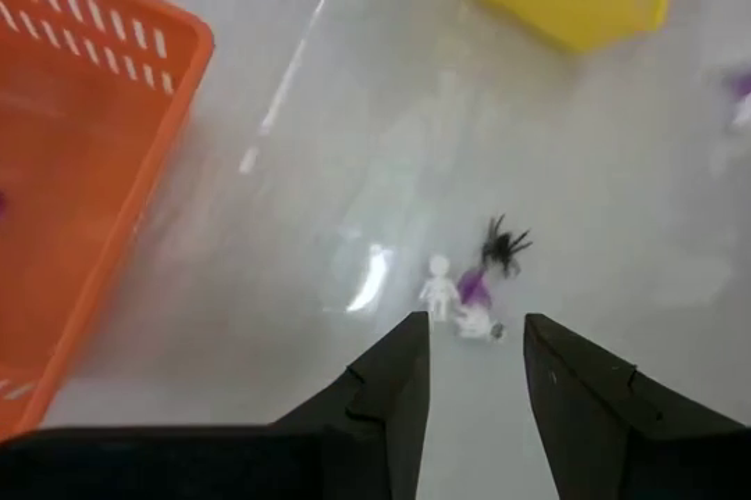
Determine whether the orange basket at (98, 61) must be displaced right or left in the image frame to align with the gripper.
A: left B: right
B
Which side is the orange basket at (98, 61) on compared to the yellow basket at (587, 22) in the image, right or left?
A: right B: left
B
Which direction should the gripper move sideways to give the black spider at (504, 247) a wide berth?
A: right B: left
B
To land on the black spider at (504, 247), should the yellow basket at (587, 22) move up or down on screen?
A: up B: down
B
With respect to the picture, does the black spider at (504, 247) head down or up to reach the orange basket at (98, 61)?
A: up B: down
A
